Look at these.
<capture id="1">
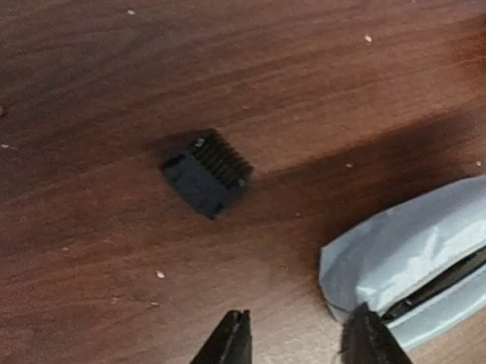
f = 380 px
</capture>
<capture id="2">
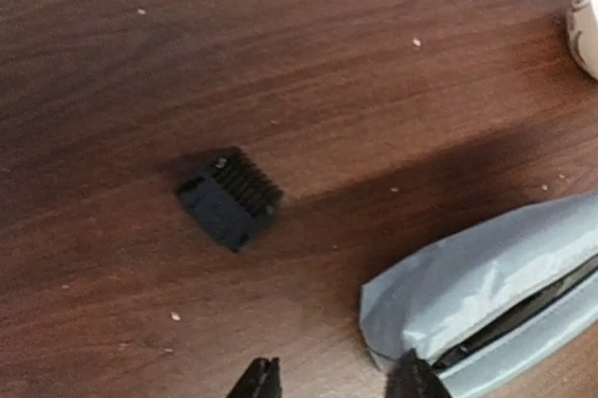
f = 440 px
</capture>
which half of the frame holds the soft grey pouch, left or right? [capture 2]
right
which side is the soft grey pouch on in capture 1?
right
